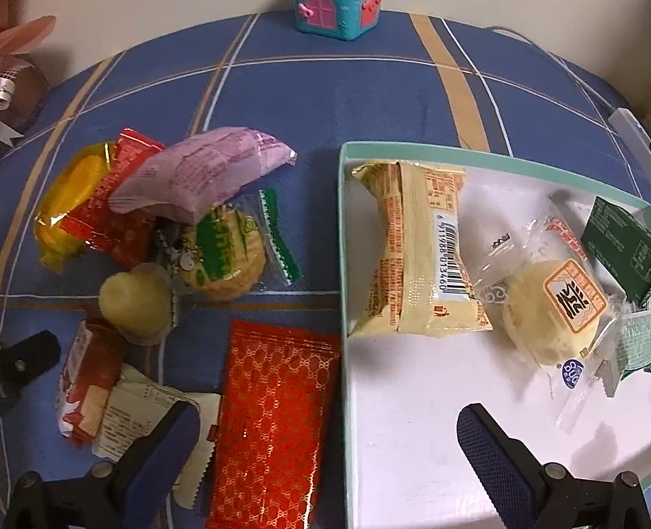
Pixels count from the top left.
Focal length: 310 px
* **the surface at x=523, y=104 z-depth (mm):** 226
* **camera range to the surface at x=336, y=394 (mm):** 143
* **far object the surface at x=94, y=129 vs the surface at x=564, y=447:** surface at x=94, y=129
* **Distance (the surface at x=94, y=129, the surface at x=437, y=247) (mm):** 329
